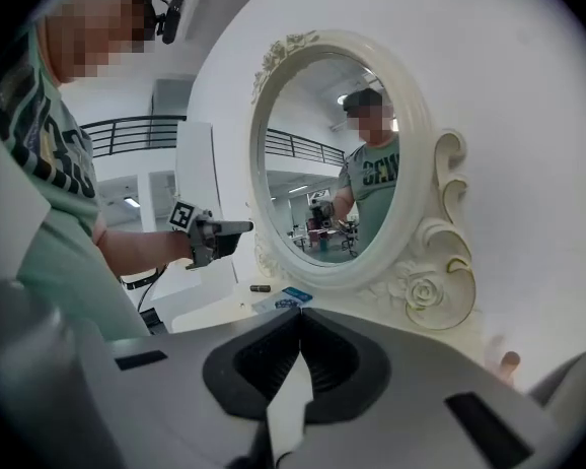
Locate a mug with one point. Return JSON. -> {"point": null}
